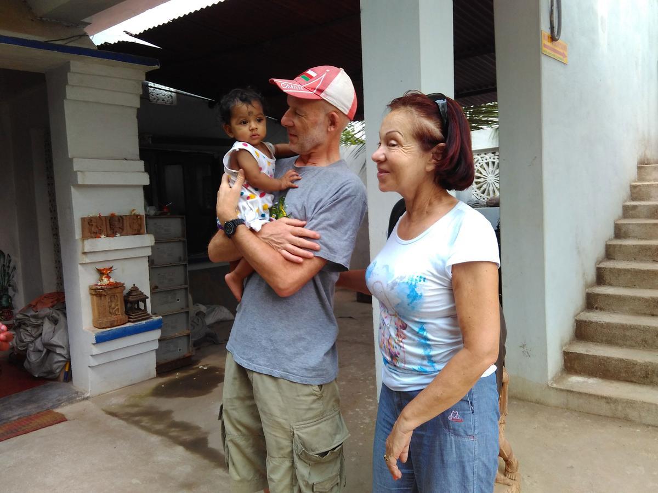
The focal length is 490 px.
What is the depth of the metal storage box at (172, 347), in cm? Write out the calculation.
Edge pixels: (156, 353), (191, 346)
Actual span ≈ 33.1 cm
Span in the image = √((191 - 156)² + (353 - 346)²) = 36 px
Depth = focal length · actual span / span in the image = 490 · 33.1 / 36 = 450.5 cm
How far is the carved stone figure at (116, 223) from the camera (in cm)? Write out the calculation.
Edge pixels: (114, 213), (114, 236)
Actual span ≈ 18.1 cm
Span in the image = 236 - 213 = 23 px
Depth = focal length · actual span / span in the image = 490 · 18.1 / 23 = 385.6 cm
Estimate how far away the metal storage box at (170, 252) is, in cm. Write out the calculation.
Edge pixels: (149, 257), (186, 252)
Actual span ≈ 36.5 cm
Span in the image = √((186 - 149)² + (257 - 252)²) = 37 px
Depth = focal length · actual span / span in the image = 490 · 36.5 / 37 = 483.4 cm
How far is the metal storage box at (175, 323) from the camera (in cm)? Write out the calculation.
Edge pixels: (161, 328), (190, 328)
Actual span ≈ 26.9 cm
Span in the image = 190 - 161 = 29 px
Depth = focal length · actual span / span in the image = 490 · 26.9 / 29 = 454.5 cm
